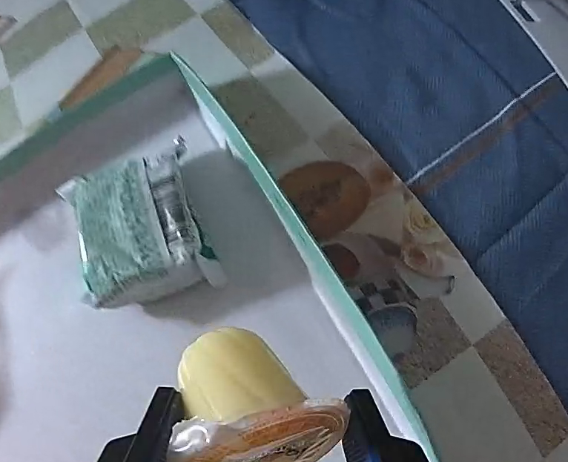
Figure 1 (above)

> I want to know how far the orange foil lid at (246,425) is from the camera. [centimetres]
8.9 centimetres
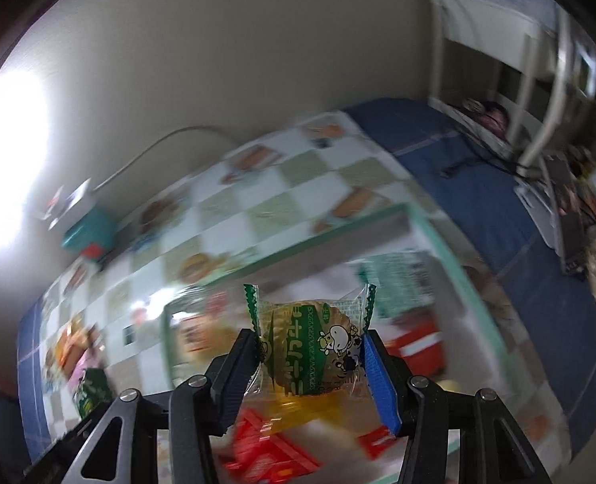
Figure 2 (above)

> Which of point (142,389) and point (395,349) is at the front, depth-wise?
Point (395,349)
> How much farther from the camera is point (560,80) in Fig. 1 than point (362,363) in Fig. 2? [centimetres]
11.9 centimetres
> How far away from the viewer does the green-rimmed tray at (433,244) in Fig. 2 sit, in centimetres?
22.2 centimetres
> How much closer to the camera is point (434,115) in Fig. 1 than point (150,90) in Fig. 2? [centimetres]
4.4 centimetres
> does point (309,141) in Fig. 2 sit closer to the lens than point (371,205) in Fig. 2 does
No
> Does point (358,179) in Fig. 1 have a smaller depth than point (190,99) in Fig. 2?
Yes
